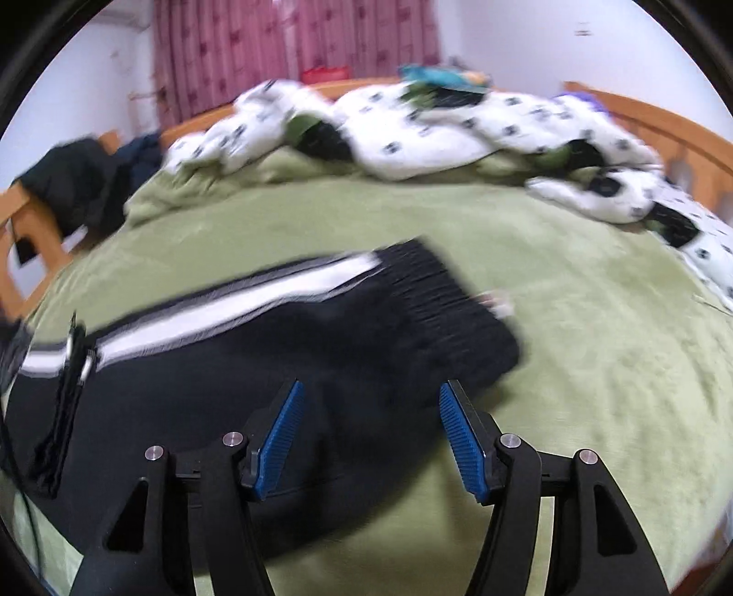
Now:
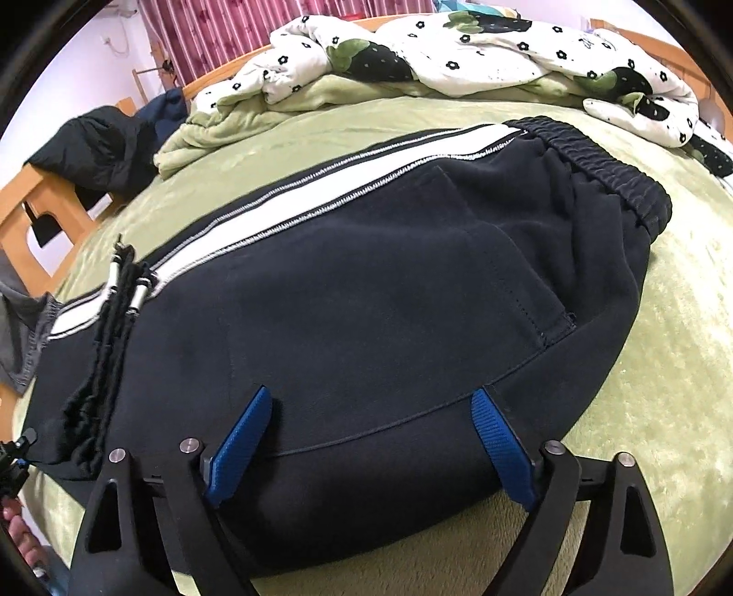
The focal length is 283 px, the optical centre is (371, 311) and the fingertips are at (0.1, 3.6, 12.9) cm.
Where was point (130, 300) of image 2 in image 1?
[80, 373]
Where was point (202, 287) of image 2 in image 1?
[127, 381]
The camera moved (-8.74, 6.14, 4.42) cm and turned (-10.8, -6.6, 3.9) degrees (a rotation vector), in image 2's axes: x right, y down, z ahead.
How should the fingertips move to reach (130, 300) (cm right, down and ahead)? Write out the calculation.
Match in image 1: (80, 373)
Lens distortion: too large to triangulate
Estimated depth ≈ 17.5 cm
Right of the camera ≈ -20.6 cm
Down from the camera ≈ -0.9 cm
From the fingertips = (right, down, depth) - fingertips = (-20.6, -0.9, 17.5) - (0.1, 3.6, 12.9) = (-20.7, -4.5, 4.6) cm
If I closed now, would that point be between the fingertips? no
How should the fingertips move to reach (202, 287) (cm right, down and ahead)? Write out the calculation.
Match in image 1: (127, 381)
Lens distortion: too large to triangulate
Estimated depth ≈ 16.4 cm
Right of the camera ≈ -11.3 cm
Down from the camera ≈ -1.7 cm
From the fingertips = (right, down, depth) - fingertips = (-11.3, -1.7, 16.4) - (0.1, 3.6, 12.9) = (-11.4, -5.3, 3.5) cm
If I closed now, would that point be between the fingertips? no
